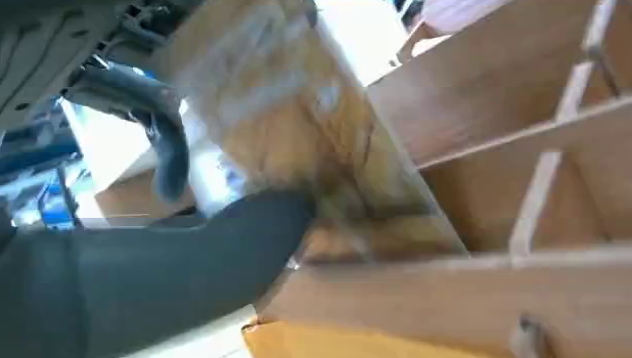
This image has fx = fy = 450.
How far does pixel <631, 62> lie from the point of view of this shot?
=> around 10.0 cm
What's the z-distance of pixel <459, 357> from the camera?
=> around 7.7 cm
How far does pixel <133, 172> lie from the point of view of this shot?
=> around 92.3 cm
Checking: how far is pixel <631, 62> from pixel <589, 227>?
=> around 4.7 cm
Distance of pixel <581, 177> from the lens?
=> around 7.7 cm
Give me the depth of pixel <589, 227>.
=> around 7.5 cm
